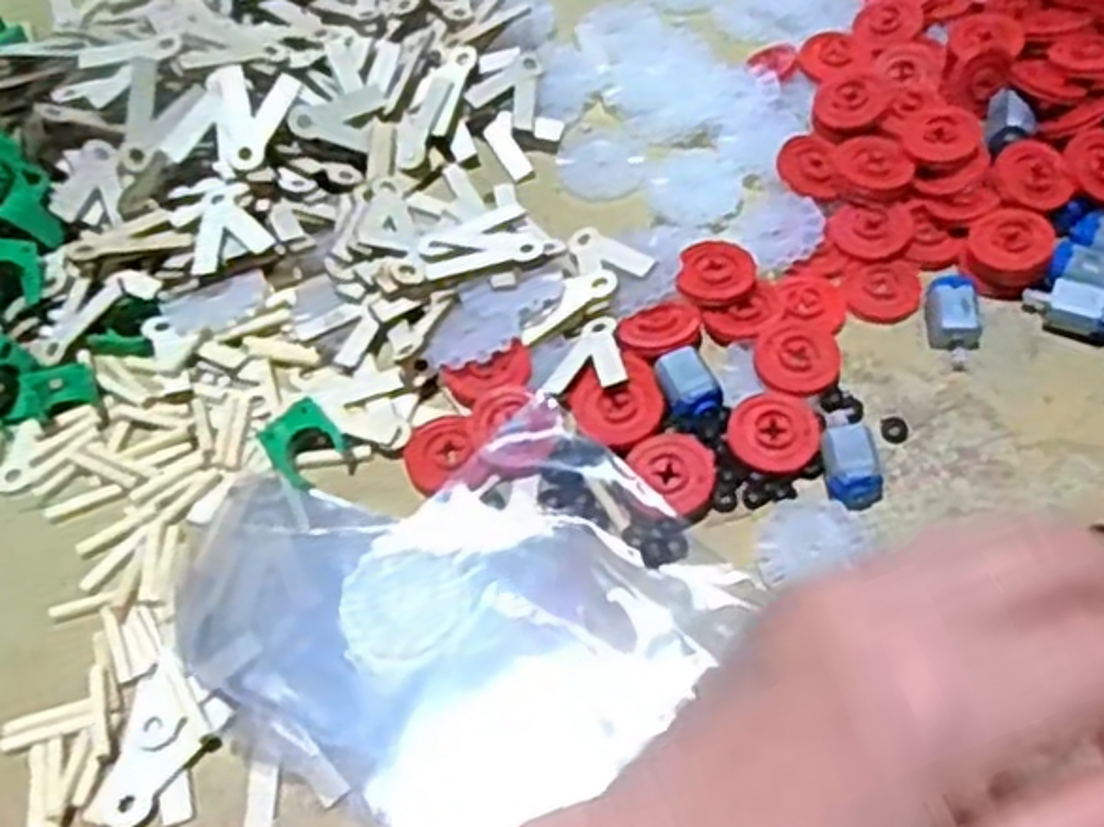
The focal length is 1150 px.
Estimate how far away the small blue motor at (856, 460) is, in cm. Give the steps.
Edge pixels: (853, 422), (853, 510)
Real span ≈ 3.2 cm
Apparent span = 510 − 422 = 88 px
Distance = focal length × real span ÷ apparent span = 1150 × 3.2 ÷ 88 = 41.8 cm
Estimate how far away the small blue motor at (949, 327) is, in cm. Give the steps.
Edge pixels: (948, 274), (959, 370)
Real span ≈ 3.8 cm
Apparent span = √((959 − 948)² + (370 − 274)²) = 97 px
Distance = focal length × real span ÷ apparent span = 1150 × 3.8 ÷ 97 = 45.1 cm
